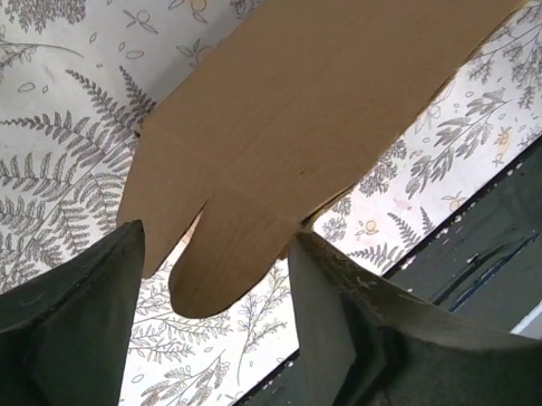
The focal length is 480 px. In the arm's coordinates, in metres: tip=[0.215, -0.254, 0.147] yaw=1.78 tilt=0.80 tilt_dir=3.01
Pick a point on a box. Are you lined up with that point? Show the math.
Box: at (278, 124)
Spot straight below the gripper: (212, 239)
Error right in the image ≈ 0.020 m
Error up in the image ≈ 0.036 m
Image right, in the arm's axes = (cos(yaw), sin(yaw)) = (cos(1.78), sin(1.78)) = (-0.208, 0.978)
Image up, in the arm's axes = (-sin(yaw), cos(yaw)) = (-0.978, -0.208)
Move = error right × image right + error up × image up = 0.020 × (-0.208, 0.978) + 0.036 × (-0.978, -0.208) = (-0.039, 0.012) m
New position = tip + move = (0.215, -0.254) + (-0.039, 0.012) = (0.176, -0.242) m
Distance to move = √((-0.039)² + 0.012²) = 0.041 m
Lined up (within 0.02 m)? 0.041 ≥ 0.02, so no
